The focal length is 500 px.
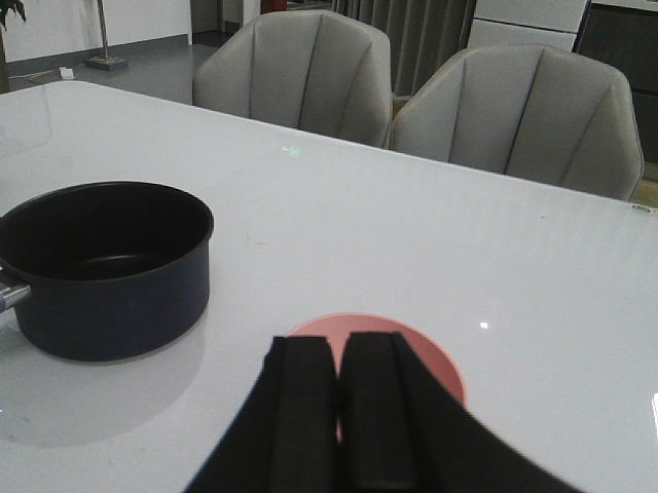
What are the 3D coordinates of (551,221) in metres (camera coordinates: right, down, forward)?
(0.303, -0.020, 0.702)

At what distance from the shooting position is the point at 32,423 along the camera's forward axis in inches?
13.91

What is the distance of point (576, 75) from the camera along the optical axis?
100.8 cm

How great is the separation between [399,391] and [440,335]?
0.397 metres

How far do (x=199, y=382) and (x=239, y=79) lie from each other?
939mm

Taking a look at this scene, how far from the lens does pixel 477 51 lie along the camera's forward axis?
1076mm

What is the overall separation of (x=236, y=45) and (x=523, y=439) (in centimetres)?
106.2

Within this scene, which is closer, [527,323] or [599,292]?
[527,323]

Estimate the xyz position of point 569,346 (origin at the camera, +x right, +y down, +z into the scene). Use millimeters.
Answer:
(222, 104, 478)

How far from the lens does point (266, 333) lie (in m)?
0.454

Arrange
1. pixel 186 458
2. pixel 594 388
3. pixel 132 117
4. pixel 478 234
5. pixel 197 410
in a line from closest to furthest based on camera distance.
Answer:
1. pixel 186 458
2. pixel 197 410
3. pixel 594 388
4. pixel 478 234
5. pixel 132 117

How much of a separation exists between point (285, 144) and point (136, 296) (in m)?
0.539

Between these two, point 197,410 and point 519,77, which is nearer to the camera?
point 197,410

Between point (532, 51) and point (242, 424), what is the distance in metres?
1.144

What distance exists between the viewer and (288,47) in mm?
1191

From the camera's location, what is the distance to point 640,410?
0.417 metres

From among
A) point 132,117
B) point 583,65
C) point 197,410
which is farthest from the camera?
point 583,65

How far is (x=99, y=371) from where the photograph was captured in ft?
1.307

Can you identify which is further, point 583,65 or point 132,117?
point 583,65

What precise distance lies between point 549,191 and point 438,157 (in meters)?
0.341

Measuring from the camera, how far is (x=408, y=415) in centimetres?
8.6

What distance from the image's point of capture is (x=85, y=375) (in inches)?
15.53

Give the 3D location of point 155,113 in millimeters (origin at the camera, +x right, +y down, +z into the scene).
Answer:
(-333, -230, 952)
